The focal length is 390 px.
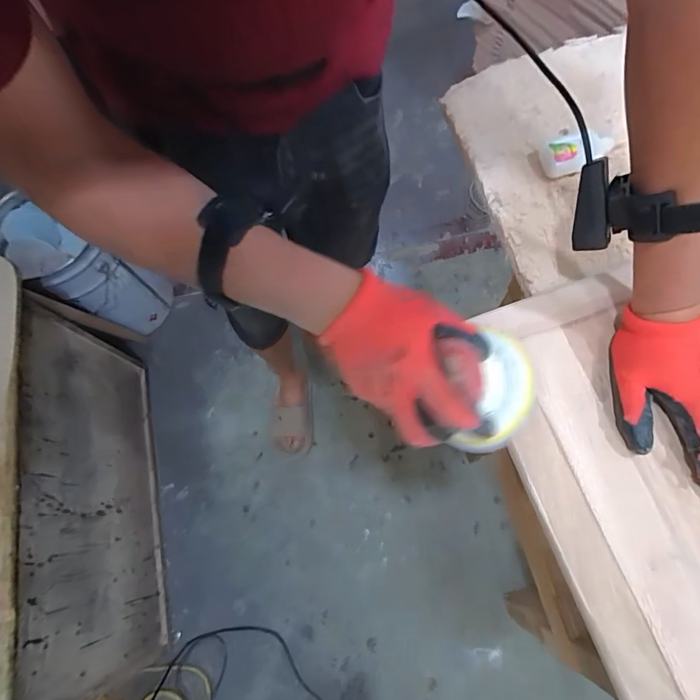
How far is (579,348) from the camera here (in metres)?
0.364

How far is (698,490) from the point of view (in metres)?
0.302

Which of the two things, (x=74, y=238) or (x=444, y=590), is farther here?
(x=74, y=238)

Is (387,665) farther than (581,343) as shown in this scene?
Yes

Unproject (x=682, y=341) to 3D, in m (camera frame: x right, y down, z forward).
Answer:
(0.278, -0.006, 0.309)

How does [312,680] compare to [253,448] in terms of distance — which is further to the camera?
[253,448]

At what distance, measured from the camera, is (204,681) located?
0.919 m

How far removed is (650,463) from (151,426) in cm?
118.0

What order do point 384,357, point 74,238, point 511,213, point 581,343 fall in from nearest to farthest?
point 384,357 → point 581,343 → point 511,213 → point 74,238

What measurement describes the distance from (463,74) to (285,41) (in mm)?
1525

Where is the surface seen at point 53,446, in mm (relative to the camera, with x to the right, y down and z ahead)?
(-586, 199, 822)

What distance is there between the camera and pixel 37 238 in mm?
1136

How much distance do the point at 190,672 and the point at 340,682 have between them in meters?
0.368

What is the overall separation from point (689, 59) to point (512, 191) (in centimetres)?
23.1

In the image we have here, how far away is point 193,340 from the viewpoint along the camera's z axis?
1271 millimetres

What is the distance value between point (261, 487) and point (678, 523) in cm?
97.8

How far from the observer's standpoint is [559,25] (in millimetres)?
1048

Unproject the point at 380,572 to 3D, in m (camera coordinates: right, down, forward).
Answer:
(0.081, 0.575, 0.963)

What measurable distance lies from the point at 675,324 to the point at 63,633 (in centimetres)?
103.8

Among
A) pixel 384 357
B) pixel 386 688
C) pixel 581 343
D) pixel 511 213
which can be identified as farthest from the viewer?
pixel 386 688

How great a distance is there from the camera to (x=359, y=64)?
44.9 centimetres

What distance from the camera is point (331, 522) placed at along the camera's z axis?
40.52 inches

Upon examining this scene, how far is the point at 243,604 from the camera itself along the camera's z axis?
976 millimetres
